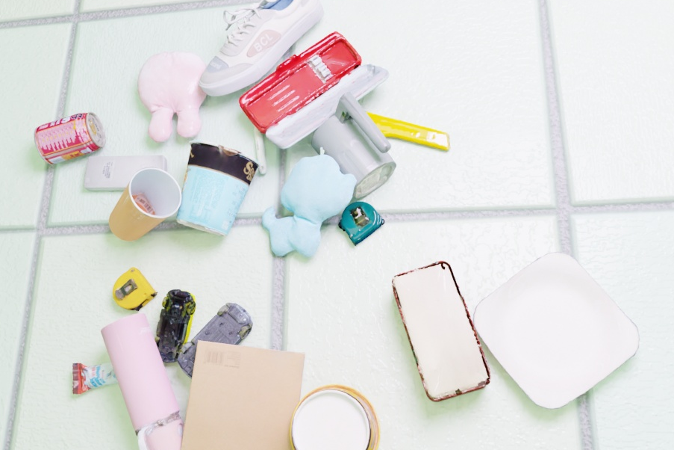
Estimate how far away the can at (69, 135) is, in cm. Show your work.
Edge pixels: (37, 148), (102, 127)
True size: about 11.2 cm
Size in the image = sqrt((102 - 37)^2 + (148 - 127)^2) = 68 px
Focal length: about 680 px
Depth = focal length * true size / size in the image = 680 * 11.2 / 68 = 112.0 cm
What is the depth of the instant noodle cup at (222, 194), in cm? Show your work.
Edge pixels: (225, 147), (202, 231)
True size: about 12.8 cm
Size in the image = sqrt((225 - 202)^2 + (231 - 147)^2) = 87 px
Depth = focal length * true size / size in the image = 680 * 12.8 / 87 = 100.0 cm
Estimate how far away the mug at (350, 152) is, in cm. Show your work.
Edge pixels: (330, 116), (381, 185)
True size: about 12.3 cm
Size in the image = sqrt((381 - 330)^2 + (185 - 116)^2) = 86 px
Depth = focal length * true size / size in the image = 680 * 12.3 / 86 = 97.3 cm
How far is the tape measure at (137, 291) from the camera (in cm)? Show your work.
Edge pixels: (115, 303), (146, 278)
True size: about 5.9 cm
Size in the image = sqrt((146 - 115)^2 + (303 - 278)^2) = 40 px
Depth = focal length * true size / size in the image = 680 * 5.9 / 40 = 100.3 cm
